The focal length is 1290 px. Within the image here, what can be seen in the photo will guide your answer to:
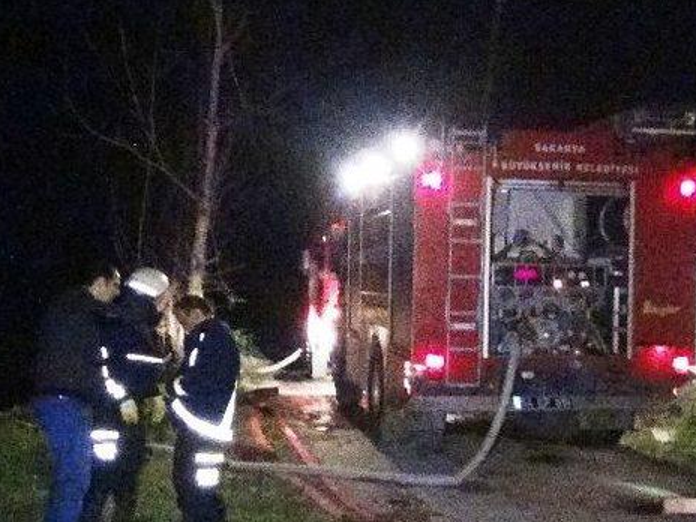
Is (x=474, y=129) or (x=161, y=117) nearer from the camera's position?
(x=474, y=129)

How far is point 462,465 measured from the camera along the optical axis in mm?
11102

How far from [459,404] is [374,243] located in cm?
273

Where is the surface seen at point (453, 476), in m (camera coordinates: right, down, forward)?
(0.84, 1.70, 10.15)

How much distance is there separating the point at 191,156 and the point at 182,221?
127 centimetres

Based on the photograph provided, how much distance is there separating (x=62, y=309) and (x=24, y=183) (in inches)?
1586

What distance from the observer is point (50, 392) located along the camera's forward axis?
6724 mm

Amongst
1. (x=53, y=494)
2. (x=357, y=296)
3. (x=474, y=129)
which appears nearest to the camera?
(x=53, y=494)

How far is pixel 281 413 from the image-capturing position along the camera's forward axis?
1502 centimetres

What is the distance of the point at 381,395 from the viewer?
1236cm

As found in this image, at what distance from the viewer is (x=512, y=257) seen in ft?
37.6

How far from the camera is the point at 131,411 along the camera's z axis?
741 cm

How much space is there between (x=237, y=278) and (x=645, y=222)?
2807 centimetres

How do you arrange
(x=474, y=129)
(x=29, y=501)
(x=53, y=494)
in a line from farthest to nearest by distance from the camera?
(x=474, y=129), (x=29, y=501), (x=53, y=494)

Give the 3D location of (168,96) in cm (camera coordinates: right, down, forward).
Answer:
(-245, -224, 1773)

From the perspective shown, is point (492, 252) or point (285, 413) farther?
point (285, 413)

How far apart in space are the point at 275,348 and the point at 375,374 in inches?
790

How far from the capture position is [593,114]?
2566cm

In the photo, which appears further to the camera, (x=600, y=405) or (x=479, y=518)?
(x=600, y=405)

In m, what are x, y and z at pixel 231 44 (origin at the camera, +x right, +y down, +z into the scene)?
(-1.37, -2.56, 15.29)

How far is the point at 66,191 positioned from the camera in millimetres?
42482

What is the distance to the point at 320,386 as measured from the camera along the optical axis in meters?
18.2

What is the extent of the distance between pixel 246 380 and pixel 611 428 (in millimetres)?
7636
